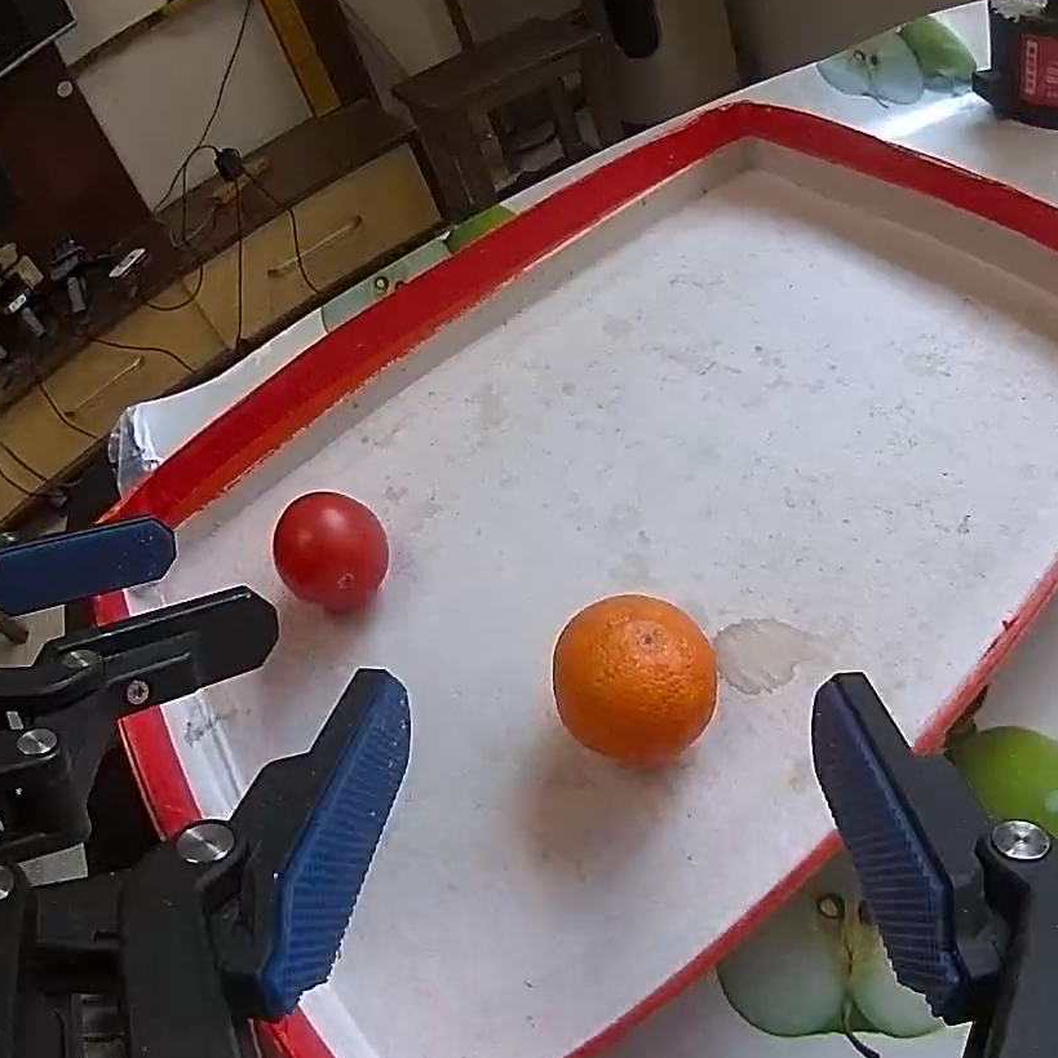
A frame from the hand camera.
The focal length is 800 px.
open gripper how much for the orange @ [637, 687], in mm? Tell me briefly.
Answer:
Side to side, the width of the orange @ [637, 687] is about 33 millimeters.
